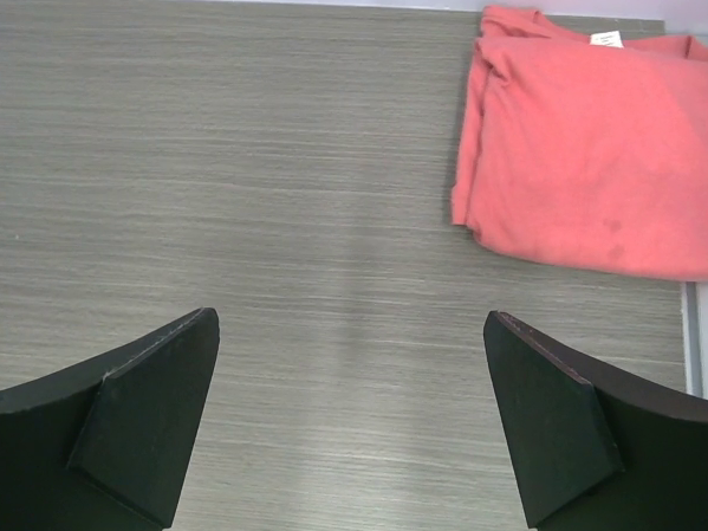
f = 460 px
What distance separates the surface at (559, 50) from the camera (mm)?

386

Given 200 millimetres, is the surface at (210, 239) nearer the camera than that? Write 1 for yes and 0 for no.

0

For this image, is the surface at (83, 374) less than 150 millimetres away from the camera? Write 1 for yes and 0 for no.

1

